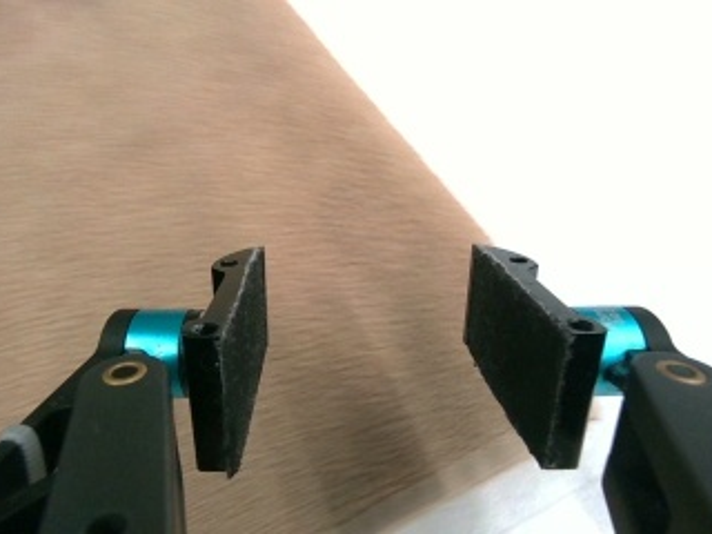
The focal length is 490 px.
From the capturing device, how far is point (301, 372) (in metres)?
0.148

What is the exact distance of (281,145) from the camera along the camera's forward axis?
20.6 cm

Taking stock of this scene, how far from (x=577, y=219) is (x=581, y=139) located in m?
0.039

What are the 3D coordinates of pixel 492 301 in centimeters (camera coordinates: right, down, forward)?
(2.6, 0.7, 9.5)

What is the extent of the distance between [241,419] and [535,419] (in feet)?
0.157

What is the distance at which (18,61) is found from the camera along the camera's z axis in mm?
245

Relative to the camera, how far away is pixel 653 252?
0.574 ft

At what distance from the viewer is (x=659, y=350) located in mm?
77

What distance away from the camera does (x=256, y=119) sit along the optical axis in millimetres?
215

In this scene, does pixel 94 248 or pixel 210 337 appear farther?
pixel 94 248

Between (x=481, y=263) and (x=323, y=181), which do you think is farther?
(x=323, y=181)

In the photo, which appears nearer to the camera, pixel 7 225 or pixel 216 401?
pixel 216 401

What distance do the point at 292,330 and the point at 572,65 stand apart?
6.83 inches

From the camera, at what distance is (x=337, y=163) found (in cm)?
19.9

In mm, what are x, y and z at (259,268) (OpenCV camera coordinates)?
(-21, 0, 103)

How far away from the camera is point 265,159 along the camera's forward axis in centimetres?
20.2

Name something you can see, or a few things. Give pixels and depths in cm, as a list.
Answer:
- mat (332, 192): 19.1 cm
- towel (159, 167): 20.3 cm

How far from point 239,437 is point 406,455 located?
2.32 inches
